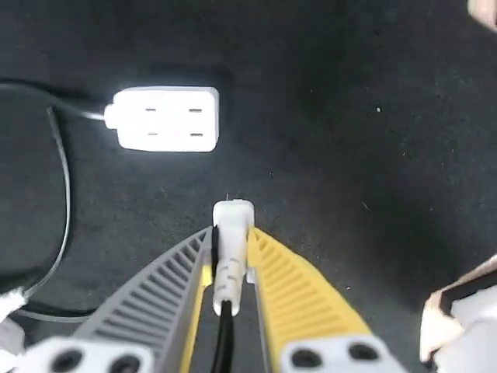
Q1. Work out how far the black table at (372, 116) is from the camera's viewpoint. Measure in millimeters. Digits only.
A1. 186

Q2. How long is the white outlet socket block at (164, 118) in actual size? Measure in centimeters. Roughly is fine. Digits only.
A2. 6

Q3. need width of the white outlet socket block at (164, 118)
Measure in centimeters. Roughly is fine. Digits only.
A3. 3

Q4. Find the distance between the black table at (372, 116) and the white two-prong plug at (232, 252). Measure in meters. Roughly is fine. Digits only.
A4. 0.11

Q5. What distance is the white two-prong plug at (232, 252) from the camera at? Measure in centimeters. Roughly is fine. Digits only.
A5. 12

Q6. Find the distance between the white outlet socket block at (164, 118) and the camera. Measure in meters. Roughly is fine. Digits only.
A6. 0.17

